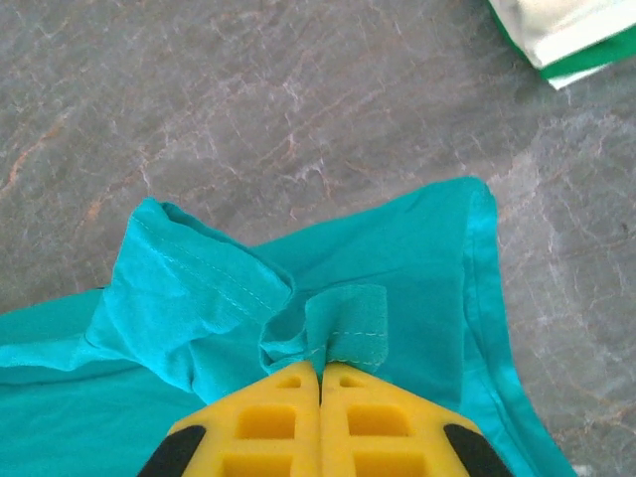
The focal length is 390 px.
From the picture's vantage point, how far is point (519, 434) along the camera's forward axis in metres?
0.227

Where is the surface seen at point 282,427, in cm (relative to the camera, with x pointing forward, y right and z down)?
(7.3, -0.7, 3.6)

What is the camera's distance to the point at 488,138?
0.259m

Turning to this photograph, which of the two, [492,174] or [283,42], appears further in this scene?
[283,42]

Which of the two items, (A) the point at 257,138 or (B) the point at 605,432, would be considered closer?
(B) the point at 605,432

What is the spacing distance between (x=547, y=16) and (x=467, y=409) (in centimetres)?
22.4

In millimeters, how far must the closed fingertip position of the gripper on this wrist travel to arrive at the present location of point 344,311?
18

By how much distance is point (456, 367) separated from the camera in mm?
238

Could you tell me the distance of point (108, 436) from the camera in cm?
31.1

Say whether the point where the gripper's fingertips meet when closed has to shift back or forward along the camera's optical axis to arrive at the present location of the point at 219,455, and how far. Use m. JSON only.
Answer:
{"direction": "back", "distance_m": 0.036}

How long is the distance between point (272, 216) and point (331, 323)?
0.211 metres

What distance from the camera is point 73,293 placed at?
0.343m

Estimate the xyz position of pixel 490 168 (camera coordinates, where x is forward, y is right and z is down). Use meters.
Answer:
(0.256, 0.112, -0.044)

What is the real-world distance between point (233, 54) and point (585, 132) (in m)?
0.270

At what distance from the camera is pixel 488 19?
0.880 feet

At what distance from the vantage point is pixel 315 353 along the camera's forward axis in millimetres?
89

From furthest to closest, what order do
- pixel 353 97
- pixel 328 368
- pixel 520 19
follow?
pixel 353 97
pixel 520 19
pixel 328 368

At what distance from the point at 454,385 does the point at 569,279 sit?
3.76 inches

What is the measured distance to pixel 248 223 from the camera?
0.990 ft

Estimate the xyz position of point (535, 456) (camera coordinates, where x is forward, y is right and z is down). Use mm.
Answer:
(223, 124, 128)

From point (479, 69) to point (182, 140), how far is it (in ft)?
0.782

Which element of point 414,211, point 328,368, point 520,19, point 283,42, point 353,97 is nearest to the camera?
point 328,368

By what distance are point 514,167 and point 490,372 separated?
0.131 m

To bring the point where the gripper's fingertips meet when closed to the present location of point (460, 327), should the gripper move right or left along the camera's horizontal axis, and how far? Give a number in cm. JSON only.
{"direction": "right", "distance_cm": 8.6}

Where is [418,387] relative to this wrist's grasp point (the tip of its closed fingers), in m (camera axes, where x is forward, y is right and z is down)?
(0.147, 0.060, 0.059)

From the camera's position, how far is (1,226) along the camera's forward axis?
0.379 meters

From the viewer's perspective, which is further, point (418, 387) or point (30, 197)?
point (30, 197)
